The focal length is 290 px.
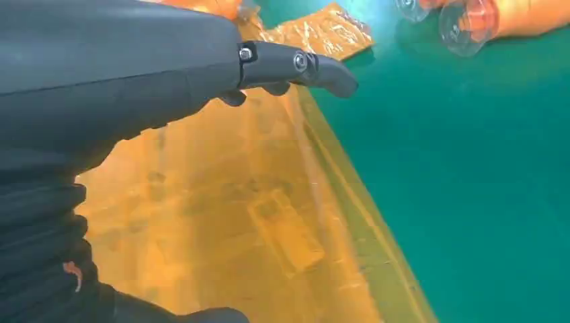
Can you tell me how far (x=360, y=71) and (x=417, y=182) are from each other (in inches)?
5.83

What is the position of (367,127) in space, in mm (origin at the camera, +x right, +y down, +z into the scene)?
(74, -34, 273)

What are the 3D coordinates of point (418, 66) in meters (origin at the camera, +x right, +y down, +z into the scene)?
(0.136, -0.102, 0.299)

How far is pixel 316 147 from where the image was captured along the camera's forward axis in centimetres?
27.2

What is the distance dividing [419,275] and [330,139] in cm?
13.7

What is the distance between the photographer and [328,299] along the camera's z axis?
0.194 meters

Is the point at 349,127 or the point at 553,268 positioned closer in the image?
the point at 553,268

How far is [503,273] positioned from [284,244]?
0.147 metres

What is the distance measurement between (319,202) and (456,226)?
101mm

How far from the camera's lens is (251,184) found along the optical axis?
0.859 ft

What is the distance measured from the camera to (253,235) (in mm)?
234

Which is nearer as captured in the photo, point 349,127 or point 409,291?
point 409,291

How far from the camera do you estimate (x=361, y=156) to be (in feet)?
0.841

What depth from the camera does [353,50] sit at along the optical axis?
1.100ft

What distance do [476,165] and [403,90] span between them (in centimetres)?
10.3

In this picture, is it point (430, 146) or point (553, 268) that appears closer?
point (553, 268)

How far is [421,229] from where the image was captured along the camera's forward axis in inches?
8.23

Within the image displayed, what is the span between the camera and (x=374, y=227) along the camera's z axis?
21.9 centimetres

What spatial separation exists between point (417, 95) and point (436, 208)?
12.0 cm

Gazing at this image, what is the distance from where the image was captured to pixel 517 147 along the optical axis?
223 mm

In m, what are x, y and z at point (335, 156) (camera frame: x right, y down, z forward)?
(0.042, -0.006, 0.263)
